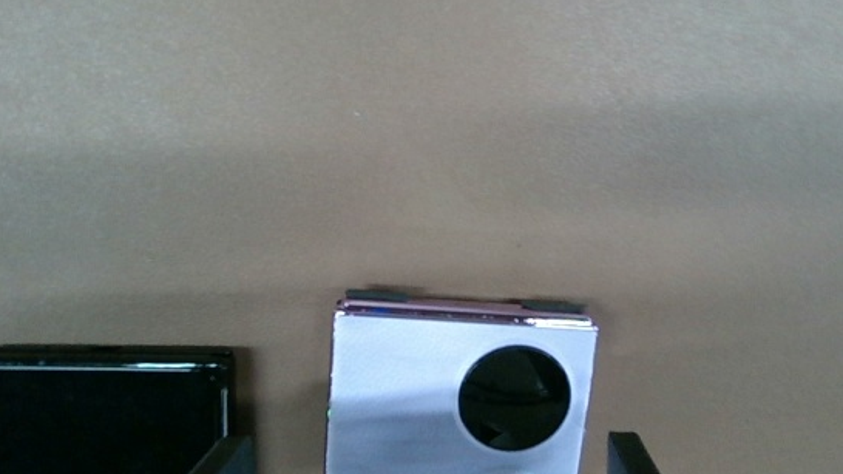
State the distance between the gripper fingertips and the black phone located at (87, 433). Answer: About 0.096 metres straight-line.
